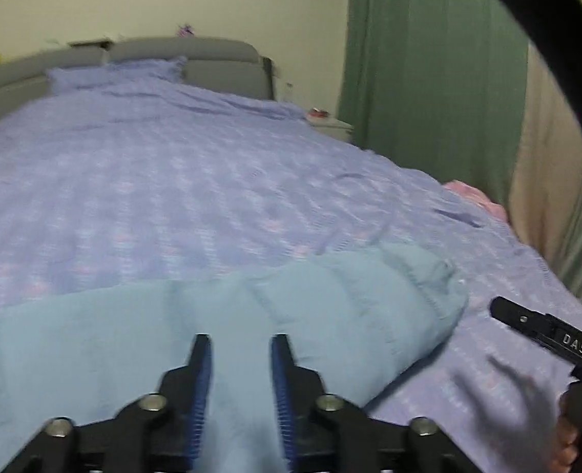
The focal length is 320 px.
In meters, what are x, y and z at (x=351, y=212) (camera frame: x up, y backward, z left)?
(0.038, -0.499, -0.097)

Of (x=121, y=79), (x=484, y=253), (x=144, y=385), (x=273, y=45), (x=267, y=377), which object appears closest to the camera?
(x=144, y=385)

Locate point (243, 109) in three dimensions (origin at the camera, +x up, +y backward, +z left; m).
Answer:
(0.542, -1.253, 0.184)

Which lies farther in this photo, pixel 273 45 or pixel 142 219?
pixel 273 45

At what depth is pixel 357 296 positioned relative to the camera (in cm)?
24.6

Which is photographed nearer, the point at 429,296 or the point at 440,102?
the point at 429,296

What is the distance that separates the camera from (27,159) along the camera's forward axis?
537mm

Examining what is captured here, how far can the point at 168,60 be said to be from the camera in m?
1.311

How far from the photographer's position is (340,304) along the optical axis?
237 mm

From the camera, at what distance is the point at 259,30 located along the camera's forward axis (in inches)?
66.07

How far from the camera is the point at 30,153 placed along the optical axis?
1.905ft

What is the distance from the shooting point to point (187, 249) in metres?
0.336

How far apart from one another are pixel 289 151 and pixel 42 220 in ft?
1.763

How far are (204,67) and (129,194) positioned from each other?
127.6 centimetres

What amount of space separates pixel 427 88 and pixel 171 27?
4.689 feet

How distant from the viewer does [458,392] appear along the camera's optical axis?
0.237 metres

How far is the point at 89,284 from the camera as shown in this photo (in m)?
0.255

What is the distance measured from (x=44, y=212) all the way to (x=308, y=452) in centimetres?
46.9

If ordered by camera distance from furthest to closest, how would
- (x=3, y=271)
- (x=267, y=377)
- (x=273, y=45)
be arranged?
1. (x=273, y=45)
2. (x=3, y=271)
3. (x=267, y=377)

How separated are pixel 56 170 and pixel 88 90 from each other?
0.791 m

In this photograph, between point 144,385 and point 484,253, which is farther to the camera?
point 484,253

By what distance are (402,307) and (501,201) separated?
1250mm

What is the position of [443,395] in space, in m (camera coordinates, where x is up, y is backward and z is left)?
(-0.135, -0.232, -0.143)
